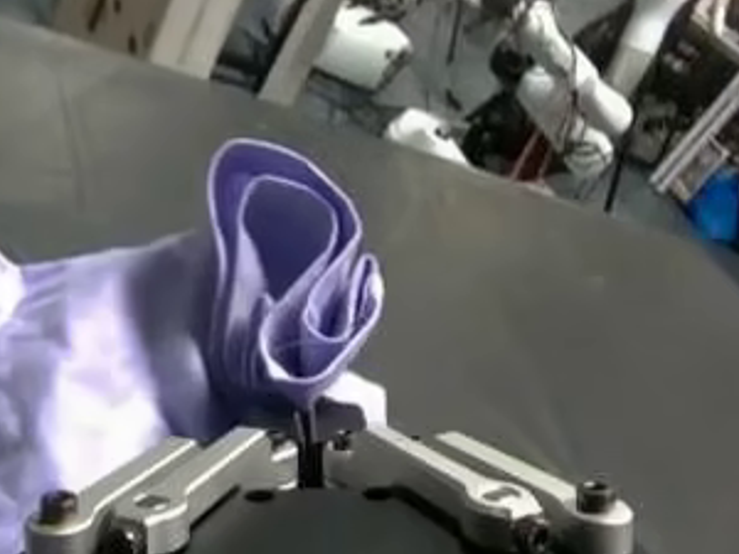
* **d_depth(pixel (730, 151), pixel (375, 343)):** 3.32m
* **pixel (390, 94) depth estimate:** 3.14m
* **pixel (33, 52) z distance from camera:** 0.46m
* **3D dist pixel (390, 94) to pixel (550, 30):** 1.50m
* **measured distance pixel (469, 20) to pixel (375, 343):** 4.15m
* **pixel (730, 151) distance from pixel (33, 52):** 3.77m
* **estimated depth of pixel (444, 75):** 3.64m
